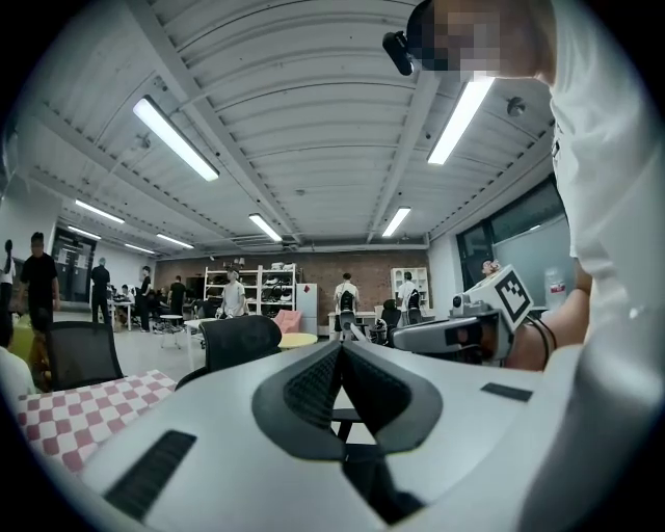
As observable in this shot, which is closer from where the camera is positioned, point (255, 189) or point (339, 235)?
point (255, 189)

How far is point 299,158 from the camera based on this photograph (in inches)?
69.58

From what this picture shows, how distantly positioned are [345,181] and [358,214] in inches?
44.53

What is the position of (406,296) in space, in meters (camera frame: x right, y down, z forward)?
(1.801, 0.796, 3.724)

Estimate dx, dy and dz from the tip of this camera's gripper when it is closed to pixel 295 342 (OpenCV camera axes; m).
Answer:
(-0.444, 0.796, 1.485)

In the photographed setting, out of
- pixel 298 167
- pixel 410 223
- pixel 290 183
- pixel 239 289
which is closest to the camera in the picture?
pixel 298 167

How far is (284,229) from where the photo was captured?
3844mm

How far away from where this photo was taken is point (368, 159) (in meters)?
1.80

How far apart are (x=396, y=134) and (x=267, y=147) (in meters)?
1.50

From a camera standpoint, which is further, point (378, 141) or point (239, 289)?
point (239, 289)

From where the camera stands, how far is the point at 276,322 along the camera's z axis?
11.156 feet

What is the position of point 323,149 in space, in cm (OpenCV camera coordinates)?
(-14.1, -140.0, 163.5)

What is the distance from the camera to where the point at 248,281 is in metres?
4.29

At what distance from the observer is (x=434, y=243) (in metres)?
4.02

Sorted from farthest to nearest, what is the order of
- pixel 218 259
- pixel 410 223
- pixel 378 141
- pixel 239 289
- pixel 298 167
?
1. pixel 218 259
2. pixel 410 223
3. pixel 239 289
4. pixel 298 167
5. pixel 378 141

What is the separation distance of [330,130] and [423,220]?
10.062 ft

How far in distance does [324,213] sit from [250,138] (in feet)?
6.71

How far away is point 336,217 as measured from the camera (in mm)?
3424

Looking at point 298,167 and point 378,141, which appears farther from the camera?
point 298,167

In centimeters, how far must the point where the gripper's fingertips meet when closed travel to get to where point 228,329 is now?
51.6

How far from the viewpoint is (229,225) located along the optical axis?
3498 mm

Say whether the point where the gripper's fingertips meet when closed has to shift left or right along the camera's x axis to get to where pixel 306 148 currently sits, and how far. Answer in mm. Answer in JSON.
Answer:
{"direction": "left", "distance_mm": 359}

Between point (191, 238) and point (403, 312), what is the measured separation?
6.39 metres

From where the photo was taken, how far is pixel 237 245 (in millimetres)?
4201

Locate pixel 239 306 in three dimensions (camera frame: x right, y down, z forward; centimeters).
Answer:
(-170.1, 72.6, 249.1)

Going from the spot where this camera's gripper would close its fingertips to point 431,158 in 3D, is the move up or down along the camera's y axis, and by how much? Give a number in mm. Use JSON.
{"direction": "up", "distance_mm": 1157}

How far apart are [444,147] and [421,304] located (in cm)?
399.0
